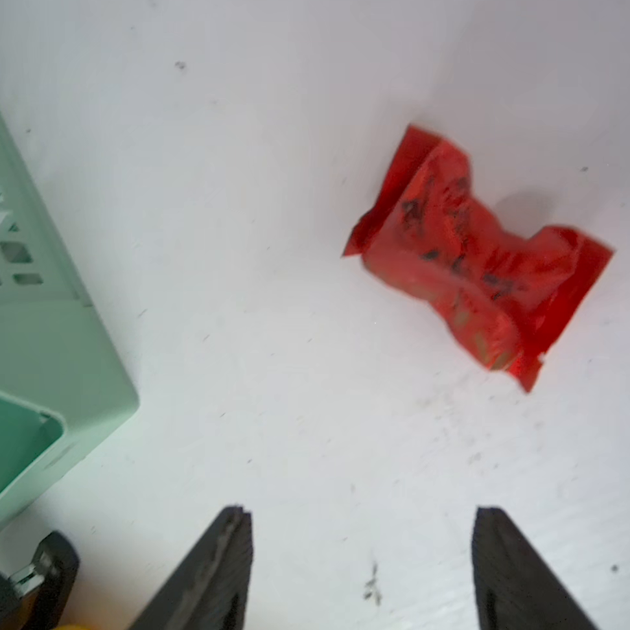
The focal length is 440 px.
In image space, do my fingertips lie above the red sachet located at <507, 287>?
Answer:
no
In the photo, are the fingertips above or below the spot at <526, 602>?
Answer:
above
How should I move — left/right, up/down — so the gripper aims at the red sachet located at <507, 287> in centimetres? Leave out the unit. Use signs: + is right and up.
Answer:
4.9, 2.6
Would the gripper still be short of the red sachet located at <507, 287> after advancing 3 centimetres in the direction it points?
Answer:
yes
